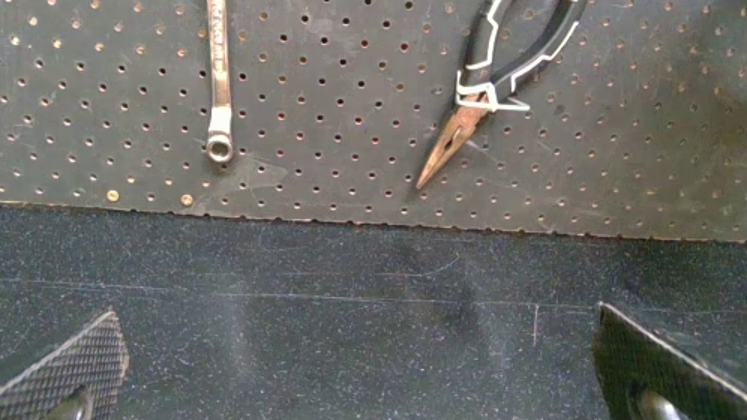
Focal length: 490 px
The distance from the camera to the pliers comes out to 31.1 cm.
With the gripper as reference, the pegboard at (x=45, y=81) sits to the left.
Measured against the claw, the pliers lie right.
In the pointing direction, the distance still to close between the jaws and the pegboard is 22.1 cm.
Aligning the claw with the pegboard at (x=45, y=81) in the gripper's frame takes 21.2 cm left and 2.3 cm down.
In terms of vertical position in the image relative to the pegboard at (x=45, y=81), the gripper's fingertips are further down.
